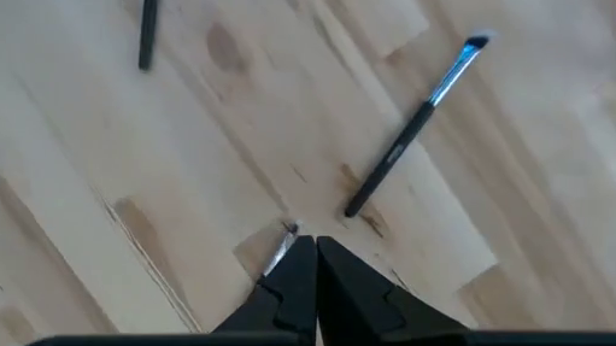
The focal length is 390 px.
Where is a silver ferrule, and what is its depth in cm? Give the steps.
Location: (470, 51)
Edge pixels: (433, 106), (474, 46)
Span in pixels = sqrt((474 - 433)^2 + (106 - 46)^2) = 73 px
Physical span ≈ 4.3 cm
Distance = focal length * physical span / span in pixels = 390 * 4.3 / 73 = 23.0 cm
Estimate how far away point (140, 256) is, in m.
0.24
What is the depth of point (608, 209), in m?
0.24
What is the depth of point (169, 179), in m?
0.23
